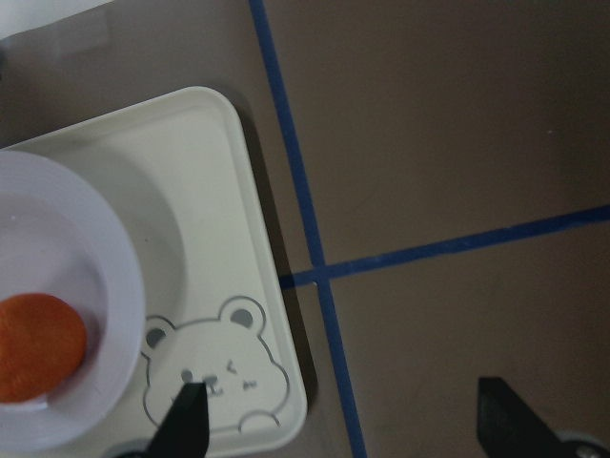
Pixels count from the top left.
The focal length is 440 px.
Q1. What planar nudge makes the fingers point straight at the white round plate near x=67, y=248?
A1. 8 in to the left, 1 in up

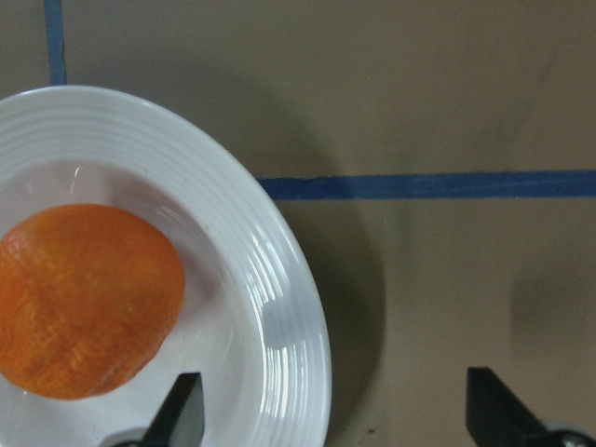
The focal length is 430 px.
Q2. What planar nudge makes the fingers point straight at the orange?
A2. 3 in to the left, 2 in up

